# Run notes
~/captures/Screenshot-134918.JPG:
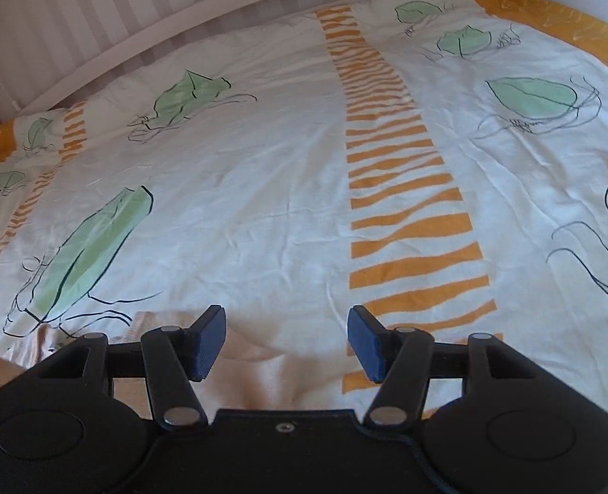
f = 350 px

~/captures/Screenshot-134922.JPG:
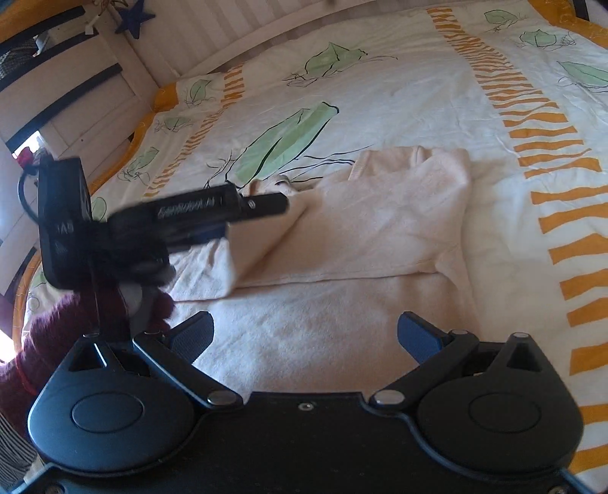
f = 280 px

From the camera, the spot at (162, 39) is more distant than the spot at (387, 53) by 13.3 inches.
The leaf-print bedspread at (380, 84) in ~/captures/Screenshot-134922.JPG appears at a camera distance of 19.0 inches.
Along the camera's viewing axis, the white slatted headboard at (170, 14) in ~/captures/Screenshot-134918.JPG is 33.3 inches out.
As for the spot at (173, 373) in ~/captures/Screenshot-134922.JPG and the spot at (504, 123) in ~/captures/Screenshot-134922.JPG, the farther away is the spot at (504, 123) in ~/captures/Screenshot-134922.JPG.
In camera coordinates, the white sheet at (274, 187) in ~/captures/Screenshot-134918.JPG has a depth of 14.5 inches.
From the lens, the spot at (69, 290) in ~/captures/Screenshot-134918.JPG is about 14.4 inches away.
